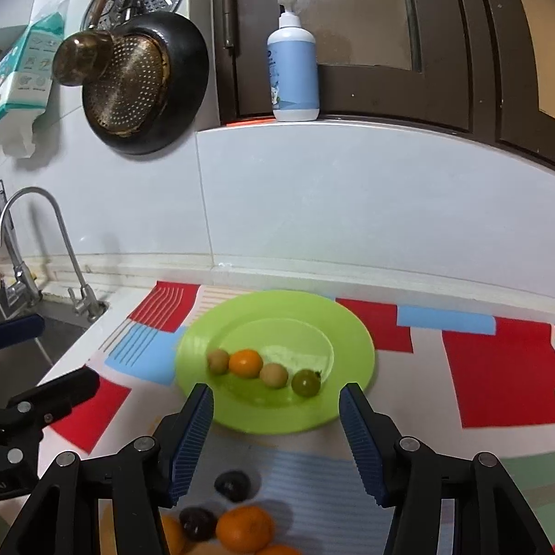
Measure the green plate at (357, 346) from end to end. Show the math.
Real size ≈ 21.4 cm
Edges: (174, 362), (375, 362)
Size in the image = 375 - 174 = 201 px
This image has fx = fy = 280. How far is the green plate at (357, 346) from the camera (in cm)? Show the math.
Depth = focal length × real size / size in the image = 280 × 21.4 / 201 = 29.8 cm
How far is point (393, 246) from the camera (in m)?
0.33
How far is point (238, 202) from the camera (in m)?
0.35
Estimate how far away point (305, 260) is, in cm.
38.1
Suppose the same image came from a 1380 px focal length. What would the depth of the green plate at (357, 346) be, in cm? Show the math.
Depth = focal length × real size / size in the image = 1380 × 21.4 / 201 = 146.9 cm
